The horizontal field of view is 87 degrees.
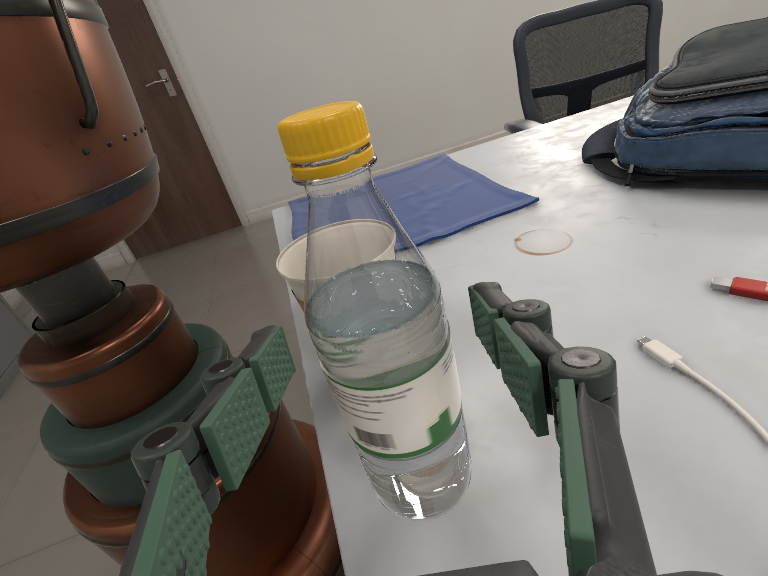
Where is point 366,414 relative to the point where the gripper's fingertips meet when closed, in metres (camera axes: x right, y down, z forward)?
(-0.005, 0.033, 0.013)

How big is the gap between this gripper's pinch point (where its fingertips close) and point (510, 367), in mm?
58

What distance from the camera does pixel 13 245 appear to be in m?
0.390

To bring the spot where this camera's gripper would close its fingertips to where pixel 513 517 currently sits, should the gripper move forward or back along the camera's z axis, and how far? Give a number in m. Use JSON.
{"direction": "forward", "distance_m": 0.053}

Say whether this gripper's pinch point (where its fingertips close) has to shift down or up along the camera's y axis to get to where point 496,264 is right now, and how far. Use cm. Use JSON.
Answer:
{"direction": "up", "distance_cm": 5.0}

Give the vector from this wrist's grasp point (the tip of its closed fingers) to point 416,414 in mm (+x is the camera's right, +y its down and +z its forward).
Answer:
(17, 32, 12)

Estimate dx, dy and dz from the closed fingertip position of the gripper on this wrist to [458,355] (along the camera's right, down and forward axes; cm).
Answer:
(6.4, 3.2, 16.6)

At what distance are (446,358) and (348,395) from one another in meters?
0.047

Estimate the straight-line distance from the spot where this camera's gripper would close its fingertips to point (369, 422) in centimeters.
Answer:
4.0

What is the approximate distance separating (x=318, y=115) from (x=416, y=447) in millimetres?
149

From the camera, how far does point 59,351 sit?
55.3 cm

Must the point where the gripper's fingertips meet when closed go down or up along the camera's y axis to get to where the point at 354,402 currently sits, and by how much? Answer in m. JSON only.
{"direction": "down", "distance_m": 0.027}

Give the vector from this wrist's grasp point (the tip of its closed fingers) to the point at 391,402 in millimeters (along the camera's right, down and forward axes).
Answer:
(6, 25, 6)

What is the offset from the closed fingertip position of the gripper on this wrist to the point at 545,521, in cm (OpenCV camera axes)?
(8.9, 10.1, 4.8)

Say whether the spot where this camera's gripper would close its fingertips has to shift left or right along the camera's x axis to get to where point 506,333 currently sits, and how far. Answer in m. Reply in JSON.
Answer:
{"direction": "right", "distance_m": 0.041}

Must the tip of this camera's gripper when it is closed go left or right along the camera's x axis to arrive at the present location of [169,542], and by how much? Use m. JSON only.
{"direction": "left", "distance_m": 0.041}

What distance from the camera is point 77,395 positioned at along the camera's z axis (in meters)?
0.556

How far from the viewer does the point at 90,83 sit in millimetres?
398

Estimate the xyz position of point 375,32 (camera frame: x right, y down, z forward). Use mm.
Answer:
(-57, -1711, 2710)

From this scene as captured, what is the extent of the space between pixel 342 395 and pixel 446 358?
0.050 metres
